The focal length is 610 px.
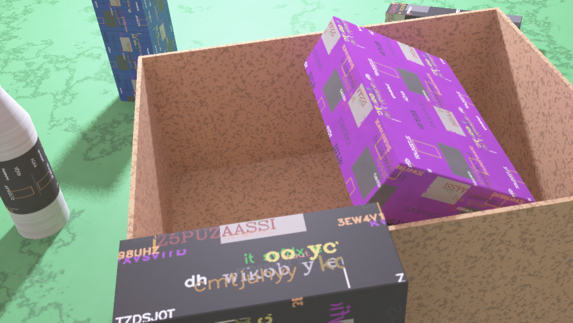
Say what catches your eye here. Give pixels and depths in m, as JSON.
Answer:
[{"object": "box", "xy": [407, 129], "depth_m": 0.482}]

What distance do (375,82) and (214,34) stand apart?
56.8 centimetres

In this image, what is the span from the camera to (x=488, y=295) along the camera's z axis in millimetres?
507

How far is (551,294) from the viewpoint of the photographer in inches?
20.48

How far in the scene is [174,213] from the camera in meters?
0.703

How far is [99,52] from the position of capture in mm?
1009

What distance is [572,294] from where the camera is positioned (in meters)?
0.525

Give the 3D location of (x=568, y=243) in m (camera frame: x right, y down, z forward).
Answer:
(0.221, 0.064, 0.478)

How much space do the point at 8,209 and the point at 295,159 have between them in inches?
13.15

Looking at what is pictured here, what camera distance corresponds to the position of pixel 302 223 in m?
0.374

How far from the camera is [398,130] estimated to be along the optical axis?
0.474 metres

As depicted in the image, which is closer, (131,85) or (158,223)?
(158,223)

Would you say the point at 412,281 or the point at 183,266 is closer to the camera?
the point at 183,266

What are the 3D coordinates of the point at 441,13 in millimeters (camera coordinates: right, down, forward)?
(238, -227, 937)

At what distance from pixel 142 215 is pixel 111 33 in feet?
1.307

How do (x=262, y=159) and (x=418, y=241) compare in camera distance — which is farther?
(x=262, y=159)

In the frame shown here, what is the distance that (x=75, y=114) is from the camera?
0.877 m

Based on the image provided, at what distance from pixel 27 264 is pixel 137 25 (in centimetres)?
33.3
